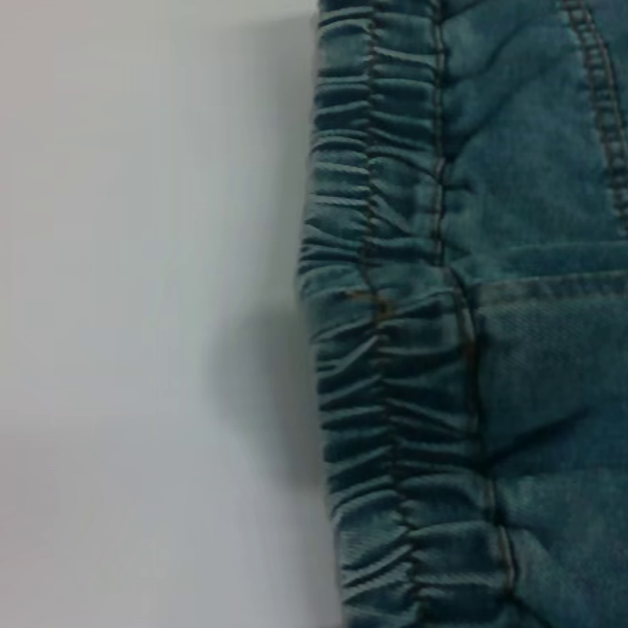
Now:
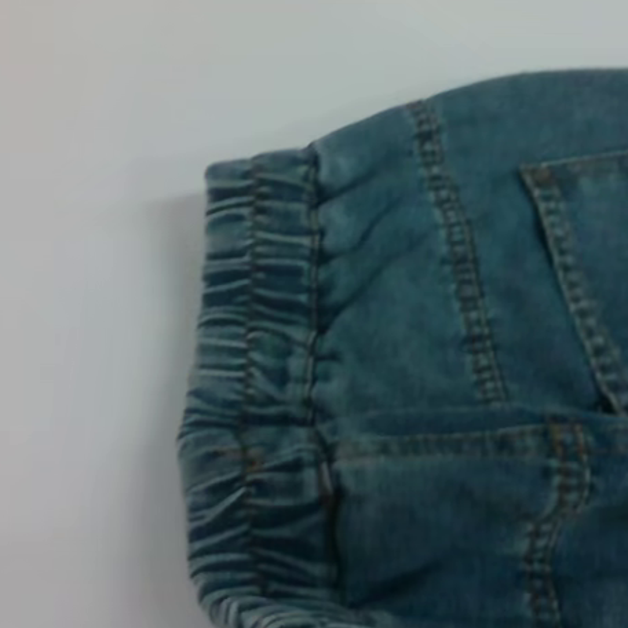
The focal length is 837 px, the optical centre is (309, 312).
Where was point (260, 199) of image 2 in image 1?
[380, 10]
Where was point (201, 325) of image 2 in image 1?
[316, 150]
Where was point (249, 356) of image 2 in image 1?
[372, 183]
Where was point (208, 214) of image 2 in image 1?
[321, 25]
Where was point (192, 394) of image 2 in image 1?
[309, 224]
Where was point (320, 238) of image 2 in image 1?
[445, 59]
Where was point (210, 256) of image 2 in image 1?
[323, 74]
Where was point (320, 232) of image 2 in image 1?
[445, 51]
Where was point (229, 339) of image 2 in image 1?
[348, 165]
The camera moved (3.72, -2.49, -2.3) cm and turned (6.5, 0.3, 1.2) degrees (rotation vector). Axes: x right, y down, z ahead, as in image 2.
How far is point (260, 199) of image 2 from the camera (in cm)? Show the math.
In image 1: (380, 10)
Lens distortion: small
Without the rotation = (380, 10) rotated by (-6.5, -0.3, -1.2) degrees = (368, 112)
Disparity in x = 368 - 260 = 108 px
Pixels from centre = 368 - 309 = 59 px
Depth = (focal length * move right - pixels from centre * move ahead) / disparity = (837 * 3.72 - 59 * (-2.3)) / 108 = (3113.64 - (-135.7)) / 108 = 3249.34 / 108 = 30.1 cm
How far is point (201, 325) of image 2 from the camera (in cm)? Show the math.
In image 1: (316, 150)
Lens distortion: small
Without the rotation = (316, 150) rotated by (-6.5, -0.3, -1.2) degrees = (309, 247)
Disparity in x = 309 - 201 = 108 px
Pixels from centre = 309 - 309 = 0 px
Depth = (focal length * move right - pixels from centre * move ahead) / disparity = (837 * 3.72 - 0 * (-2.3)) / 108 = (3113.64 - 0) / 108 = 3113.64 / 108 = 28.8 cm
